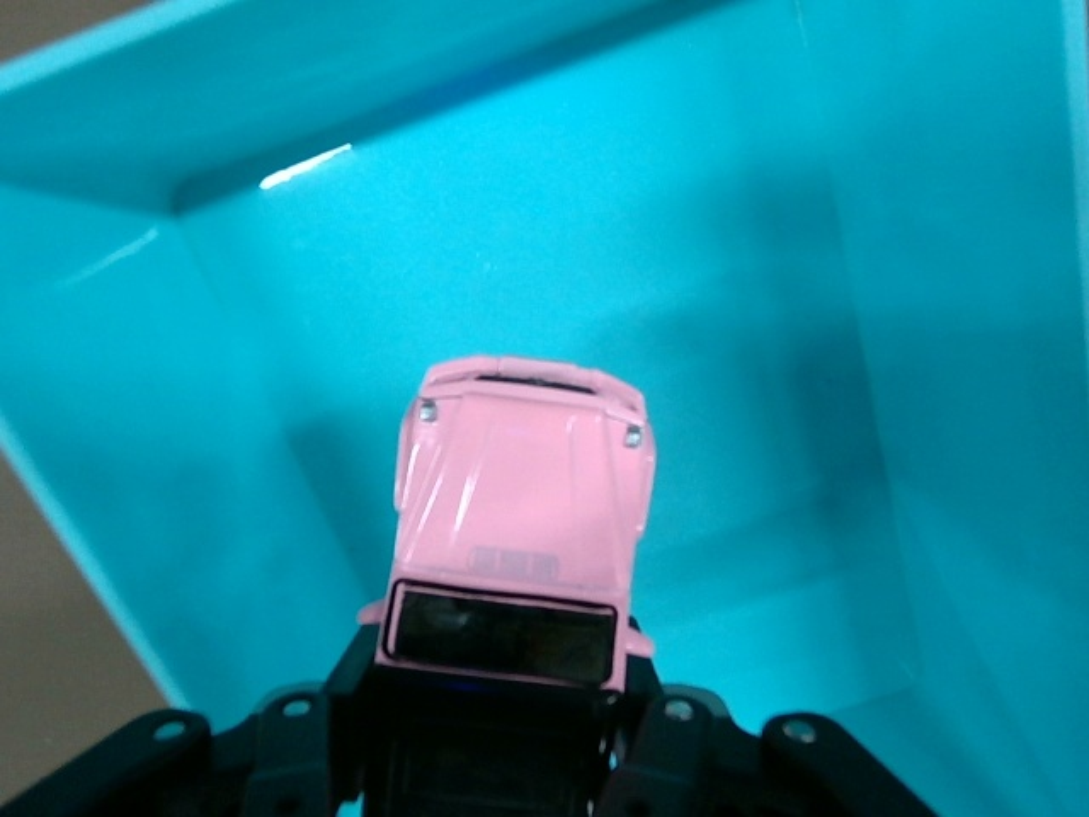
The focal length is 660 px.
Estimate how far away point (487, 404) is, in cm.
13.9
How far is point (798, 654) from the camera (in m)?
0.29
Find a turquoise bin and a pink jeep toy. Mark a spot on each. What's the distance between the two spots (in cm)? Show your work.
Turquoise bin: at (792, 213), depth ≈ 22.8 cm
Pink jeep toy: at (528, 455), depth ≈ 13.7 cm
Gap across the image ≈ 11.8 cm
Depth gap = 22.8 - 13.7 = 9.1 cm
Straight-line distance = √(gap across the image² + depth gap²) = √(11.8² + 9.1²) = 14.9 cm
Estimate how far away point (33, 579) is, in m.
0.27
